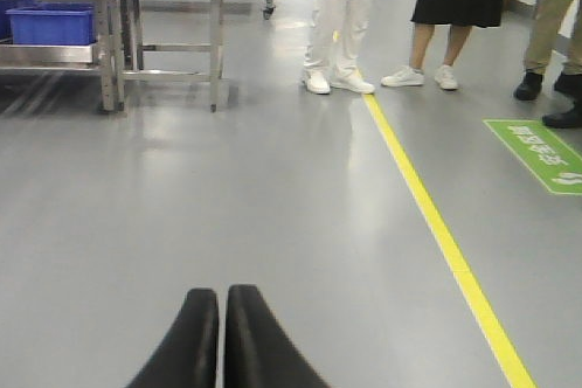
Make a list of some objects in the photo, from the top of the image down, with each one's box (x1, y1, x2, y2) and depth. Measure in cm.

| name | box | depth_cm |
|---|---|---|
| blue plastic bin | [7, 4, 95, 46] | 257.7 |
| white shoe | [435, 64, 459, 91] | 332.6 |
| white shoe | [381, 65, 424, 88] | 334.7 |
| black shoe | [514, 71, 543, 101] | 315.4 |
| white shoe | [303, 71, 331, 95] | 319.1 |
| white shoe | [330, 72, 375, 95] | 321.3 |

